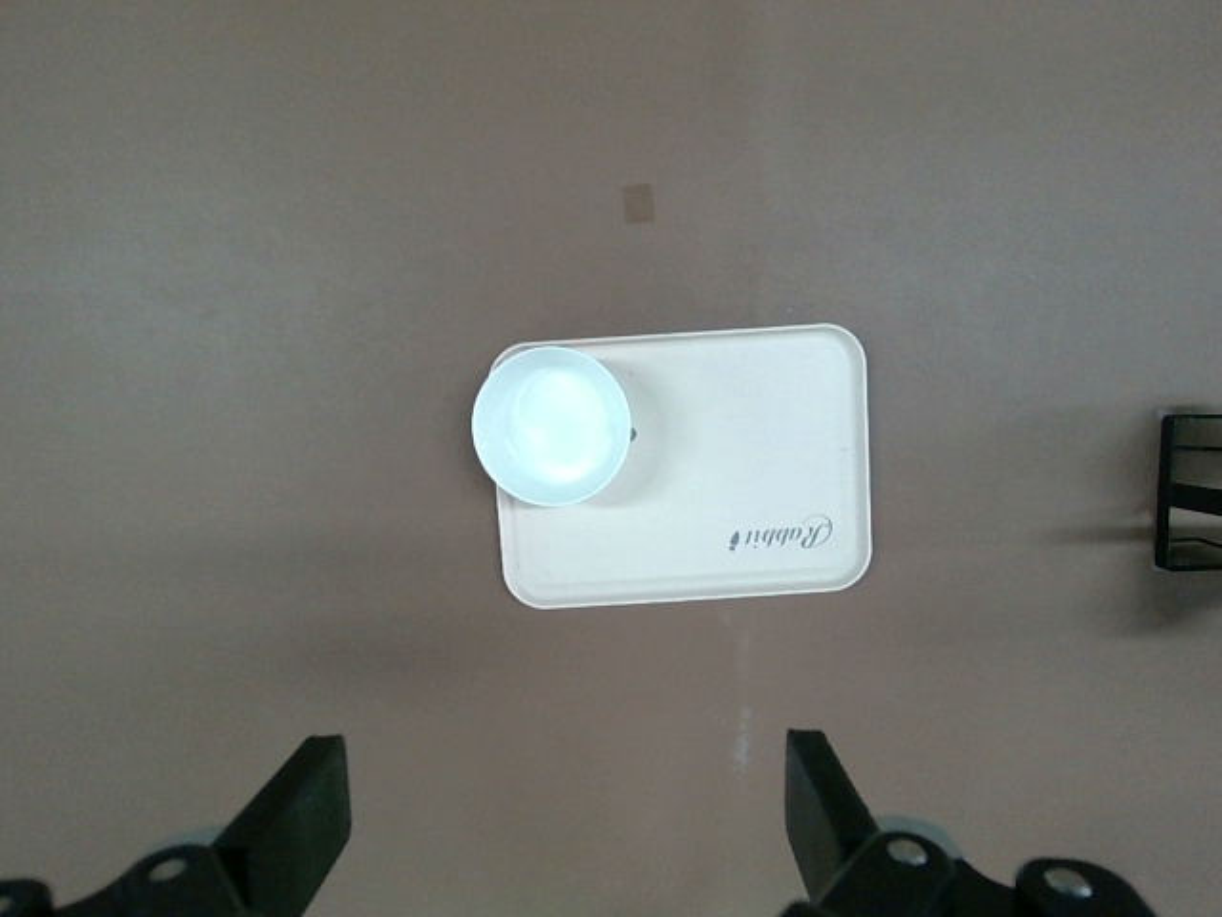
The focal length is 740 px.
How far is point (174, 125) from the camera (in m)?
0.584
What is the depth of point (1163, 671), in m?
0.627
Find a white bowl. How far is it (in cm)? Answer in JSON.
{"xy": [548, 419], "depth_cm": 58.7}
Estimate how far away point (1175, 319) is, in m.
0.598
